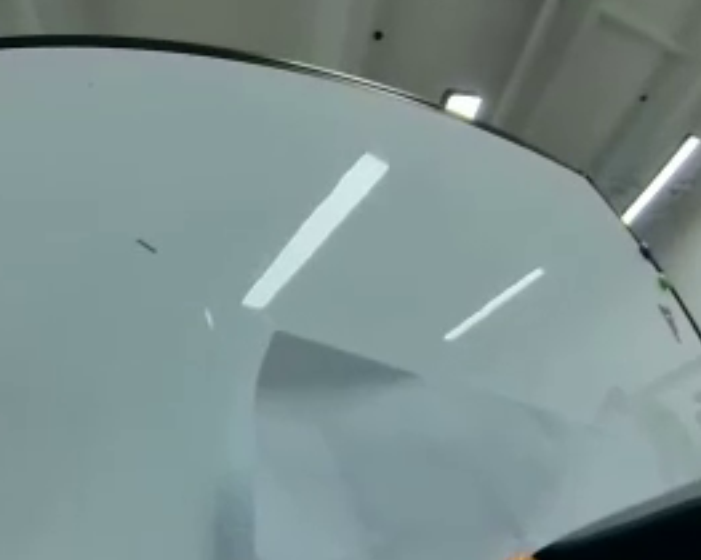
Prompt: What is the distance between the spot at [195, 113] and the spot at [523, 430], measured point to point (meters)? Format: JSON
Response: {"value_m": 0.285}

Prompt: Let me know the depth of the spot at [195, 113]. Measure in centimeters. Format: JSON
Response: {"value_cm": 27.1}

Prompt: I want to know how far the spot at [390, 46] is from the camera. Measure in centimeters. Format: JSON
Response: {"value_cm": 276.4}

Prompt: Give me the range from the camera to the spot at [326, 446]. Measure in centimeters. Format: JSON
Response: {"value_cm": 14.0}

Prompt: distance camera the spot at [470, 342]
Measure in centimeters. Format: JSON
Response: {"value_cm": 22.7}

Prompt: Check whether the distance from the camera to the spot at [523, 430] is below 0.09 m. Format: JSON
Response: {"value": false}

